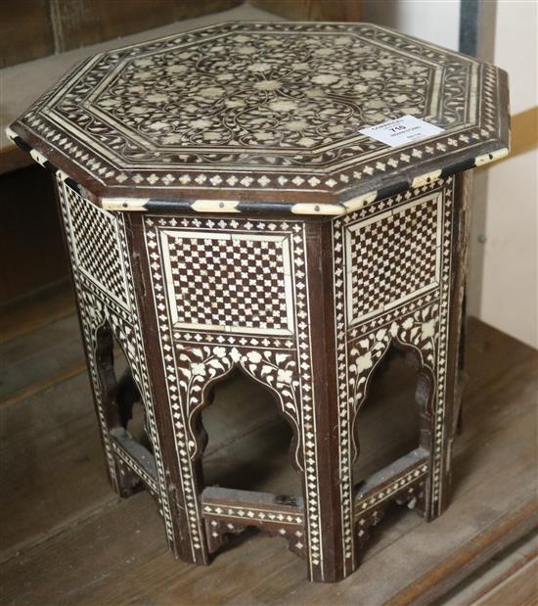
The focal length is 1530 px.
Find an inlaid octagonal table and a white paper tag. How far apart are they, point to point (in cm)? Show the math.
Inlaid octagonal table: pixel (270, 257), depth ≈ 112.1 cm
White paper tag: pixel (401, 130), depth ≈ 114.5 cm
Difference in the image plane ≈ 13.7 cm
Depth difference = 114.5 − 112.1 = 2.4 cm
Straight-line distance = √(difference in the image plane² + depth difference²) = √(13.7² + 2.4²) = 13.9 cm
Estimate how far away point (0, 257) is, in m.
1.618
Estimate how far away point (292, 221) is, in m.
1.100
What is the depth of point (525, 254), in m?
1.712
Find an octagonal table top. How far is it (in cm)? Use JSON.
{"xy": [266, 119], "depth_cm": 117.6}
